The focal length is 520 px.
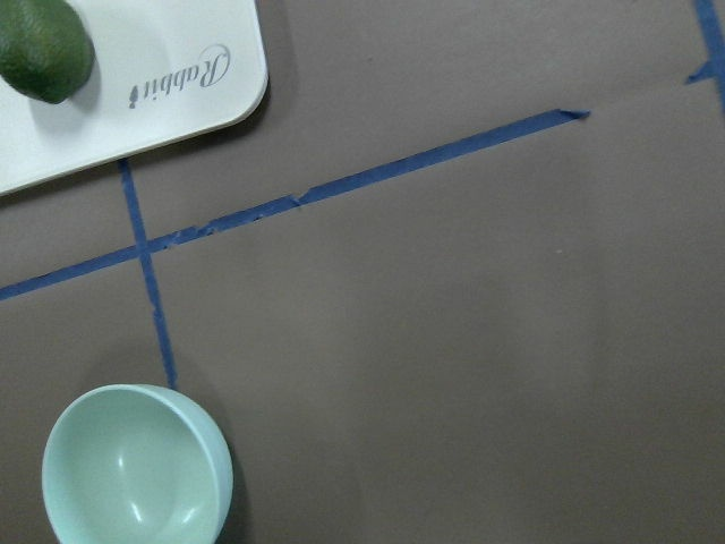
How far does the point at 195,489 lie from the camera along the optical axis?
1.165ft

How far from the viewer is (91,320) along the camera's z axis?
15.49 inches

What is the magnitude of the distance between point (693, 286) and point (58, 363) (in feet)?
1.442

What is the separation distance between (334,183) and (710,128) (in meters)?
0.218

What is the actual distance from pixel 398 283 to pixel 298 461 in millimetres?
138

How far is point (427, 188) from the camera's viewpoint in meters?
0.328

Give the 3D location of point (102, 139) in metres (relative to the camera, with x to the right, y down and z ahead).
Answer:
(-0.186, -0.093, 0.374)

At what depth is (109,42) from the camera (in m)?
0.370

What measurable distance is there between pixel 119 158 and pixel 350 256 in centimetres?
18.4

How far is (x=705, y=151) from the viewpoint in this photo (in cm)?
28.6

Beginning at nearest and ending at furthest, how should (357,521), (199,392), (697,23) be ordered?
1. (697,23)
2. (357,521)
3. (199,392)

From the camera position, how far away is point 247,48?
0.345m

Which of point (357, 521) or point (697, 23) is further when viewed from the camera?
point (357, 521)

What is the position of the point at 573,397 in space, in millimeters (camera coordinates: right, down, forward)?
(123, 74, 305)

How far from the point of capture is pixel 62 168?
0.383 m

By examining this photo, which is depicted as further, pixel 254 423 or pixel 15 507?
pixel 15 507

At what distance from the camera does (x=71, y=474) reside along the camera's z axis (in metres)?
0.352

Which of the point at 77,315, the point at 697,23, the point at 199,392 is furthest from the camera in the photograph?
the point at 77,315

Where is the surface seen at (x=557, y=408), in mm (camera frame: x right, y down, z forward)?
(115, 82, 308)

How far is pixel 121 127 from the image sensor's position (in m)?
0.369

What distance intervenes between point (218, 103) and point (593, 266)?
25.8 cm

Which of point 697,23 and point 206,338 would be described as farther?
point 206,338

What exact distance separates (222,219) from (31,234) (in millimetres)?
168
